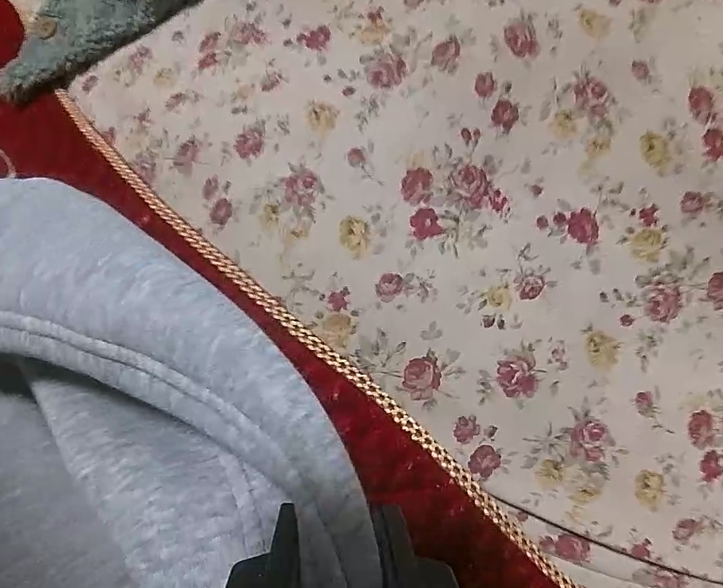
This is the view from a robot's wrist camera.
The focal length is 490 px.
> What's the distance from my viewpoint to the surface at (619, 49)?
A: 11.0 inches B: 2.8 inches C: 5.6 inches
A
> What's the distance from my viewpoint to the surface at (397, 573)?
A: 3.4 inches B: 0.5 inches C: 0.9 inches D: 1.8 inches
A
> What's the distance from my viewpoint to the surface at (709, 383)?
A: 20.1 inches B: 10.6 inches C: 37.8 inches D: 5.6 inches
B
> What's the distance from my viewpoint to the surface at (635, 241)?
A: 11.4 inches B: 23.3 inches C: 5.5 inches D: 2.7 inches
A
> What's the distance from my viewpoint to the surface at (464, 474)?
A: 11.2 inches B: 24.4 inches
A
